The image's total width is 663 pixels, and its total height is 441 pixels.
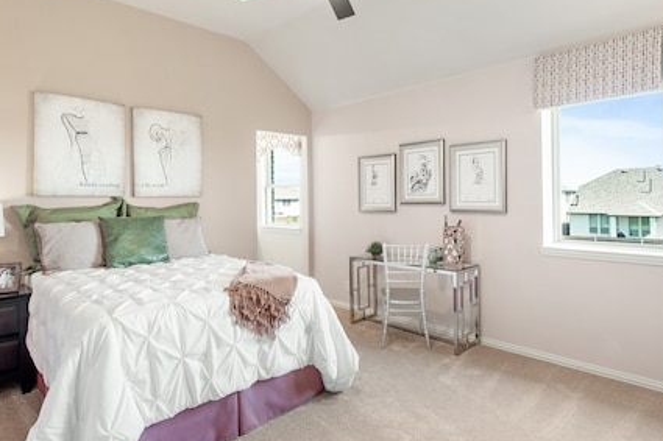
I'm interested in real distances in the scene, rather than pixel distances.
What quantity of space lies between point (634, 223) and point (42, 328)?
4.03 metres

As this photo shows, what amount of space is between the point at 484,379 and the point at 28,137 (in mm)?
3881

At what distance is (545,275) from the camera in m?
3.45

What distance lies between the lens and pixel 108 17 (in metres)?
3.73

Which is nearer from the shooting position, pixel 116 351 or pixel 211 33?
pixel 116 351

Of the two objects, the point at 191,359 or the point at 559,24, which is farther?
the point at 559,24

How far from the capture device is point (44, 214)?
3.30m

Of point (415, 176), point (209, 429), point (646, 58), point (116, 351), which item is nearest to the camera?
point (116, 351)

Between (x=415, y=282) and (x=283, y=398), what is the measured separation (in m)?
2.00

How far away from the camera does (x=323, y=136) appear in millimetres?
5257

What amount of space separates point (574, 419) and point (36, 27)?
4.66m

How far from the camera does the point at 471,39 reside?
3516 mm

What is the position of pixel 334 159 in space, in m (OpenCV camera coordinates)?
(0.04, -0.73, 5.14)

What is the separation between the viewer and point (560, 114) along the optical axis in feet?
11.4

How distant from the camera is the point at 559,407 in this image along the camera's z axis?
105 inches

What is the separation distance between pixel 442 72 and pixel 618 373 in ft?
9.23

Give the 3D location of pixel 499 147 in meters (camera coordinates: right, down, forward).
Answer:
(1.44, -0.63, 3.65)

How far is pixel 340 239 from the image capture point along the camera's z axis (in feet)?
16.7

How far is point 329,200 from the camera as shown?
5.21m

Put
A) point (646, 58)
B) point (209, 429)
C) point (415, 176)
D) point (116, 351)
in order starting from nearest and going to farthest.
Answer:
1. point (116, 351)
2. point (209, 429)
3. point (646, 58)
4. point (415, 176)

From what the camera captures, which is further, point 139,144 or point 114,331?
point 139,144

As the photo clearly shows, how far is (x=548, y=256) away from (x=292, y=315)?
2.15 m

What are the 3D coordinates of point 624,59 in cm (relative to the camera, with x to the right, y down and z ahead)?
(203, -111, 293)
